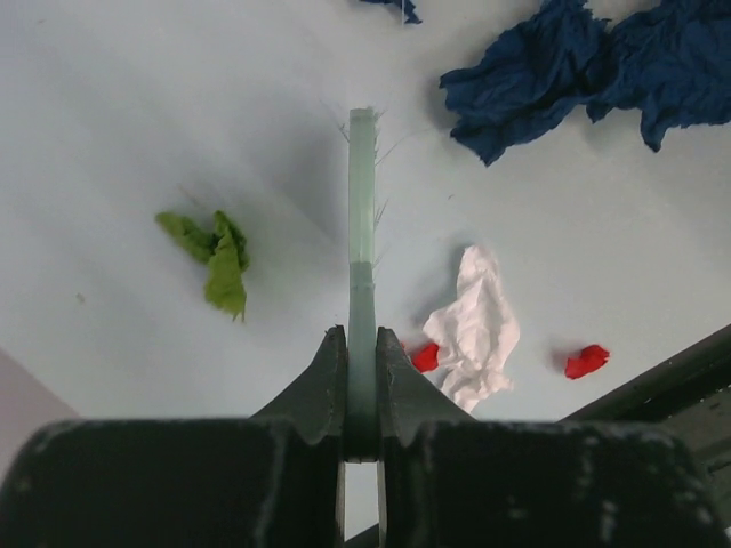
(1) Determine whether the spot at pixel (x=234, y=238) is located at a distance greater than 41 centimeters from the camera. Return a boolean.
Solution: False
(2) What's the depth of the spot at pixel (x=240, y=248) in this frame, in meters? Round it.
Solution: 0.32 meters.
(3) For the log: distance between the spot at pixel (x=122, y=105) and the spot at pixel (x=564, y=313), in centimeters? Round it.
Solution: Roughly 34 centimeters.
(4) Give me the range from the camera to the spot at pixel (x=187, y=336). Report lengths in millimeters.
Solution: Somewhere near 366 millimeters.
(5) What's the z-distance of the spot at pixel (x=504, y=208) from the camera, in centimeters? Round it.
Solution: Looks like 30 centimeters.
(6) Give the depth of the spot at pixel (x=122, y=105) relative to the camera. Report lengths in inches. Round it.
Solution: It's roughly 12 inches from the lens.
